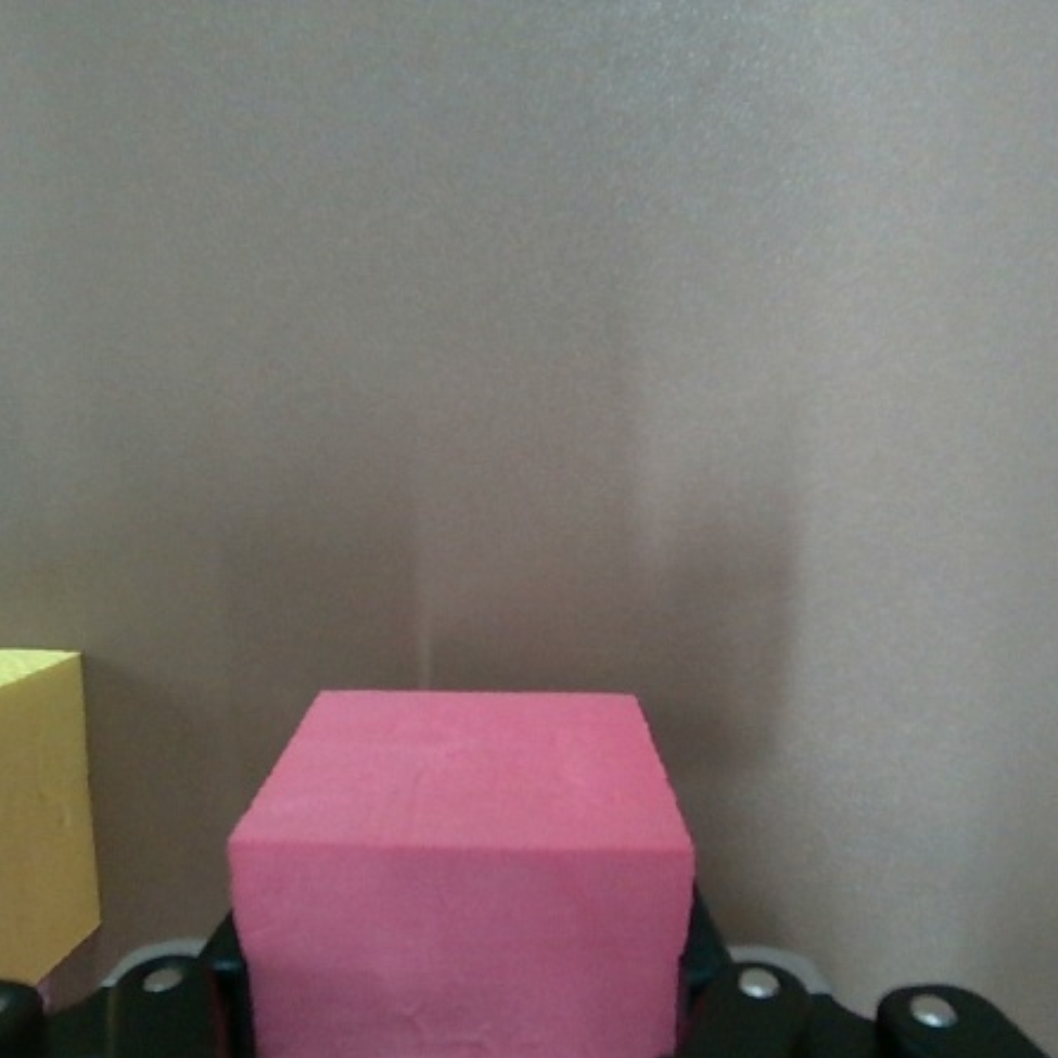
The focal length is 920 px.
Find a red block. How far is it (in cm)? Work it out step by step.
Pixel: (463, 864)
Edges: (236, 915), (686, 915)
Apparent span = 686 - 236 = 450 px
Physical span ≈ 5.9 cm
Depth = focal length · physical span / apparent span = 920 · 5.9 / 450 = 12.1 cm
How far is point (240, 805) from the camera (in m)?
0.193
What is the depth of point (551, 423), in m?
0.175
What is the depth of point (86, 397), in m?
0.181
